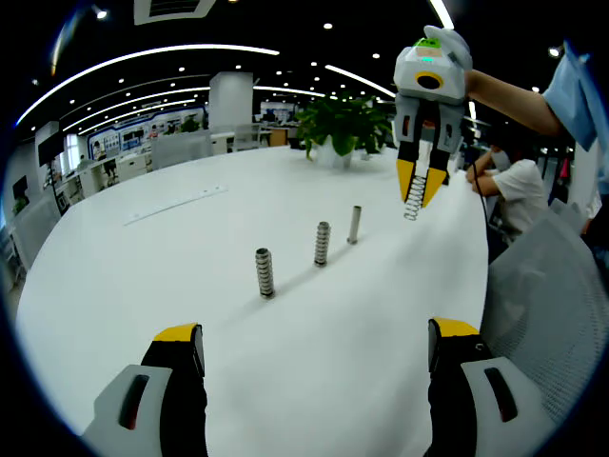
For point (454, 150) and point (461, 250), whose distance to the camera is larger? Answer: point (461, 250)
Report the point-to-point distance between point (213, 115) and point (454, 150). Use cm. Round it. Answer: 571
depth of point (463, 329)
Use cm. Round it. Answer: 7
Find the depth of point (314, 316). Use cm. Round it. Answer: 19
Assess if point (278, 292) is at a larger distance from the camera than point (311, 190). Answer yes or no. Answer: no
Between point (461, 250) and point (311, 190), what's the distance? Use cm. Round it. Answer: 37
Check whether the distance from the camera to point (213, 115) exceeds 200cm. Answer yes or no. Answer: yes
